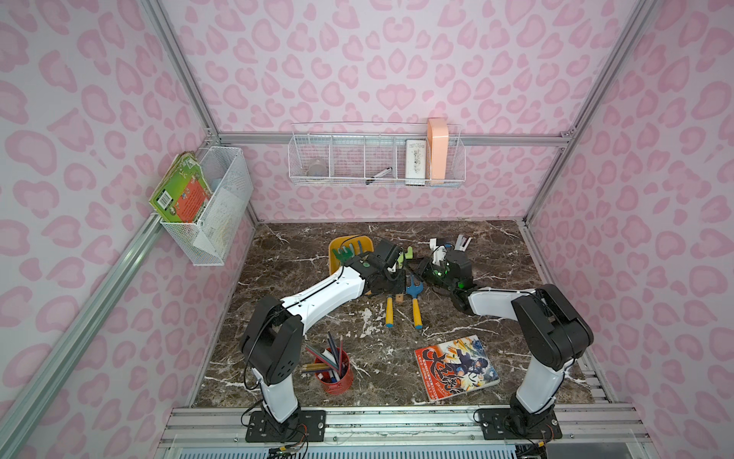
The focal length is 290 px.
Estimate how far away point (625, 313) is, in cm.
81.2
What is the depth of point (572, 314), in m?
0.517
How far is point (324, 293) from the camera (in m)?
0.545
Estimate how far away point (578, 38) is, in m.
0.775
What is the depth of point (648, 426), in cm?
74.0
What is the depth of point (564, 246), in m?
1.058
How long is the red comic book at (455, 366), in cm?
22.0
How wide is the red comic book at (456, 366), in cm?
13.9
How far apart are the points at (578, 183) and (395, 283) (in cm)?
74.4
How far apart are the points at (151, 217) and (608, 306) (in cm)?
128.0
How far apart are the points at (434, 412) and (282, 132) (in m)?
0.979
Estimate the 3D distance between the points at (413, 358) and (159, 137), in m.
0.929
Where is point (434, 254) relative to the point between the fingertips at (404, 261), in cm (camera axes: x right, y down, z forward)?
8.7, -2.4, -5.7
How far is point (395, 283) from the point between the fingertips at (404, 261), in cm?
15.3
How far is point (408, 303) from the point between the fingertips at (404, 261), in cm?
16.2
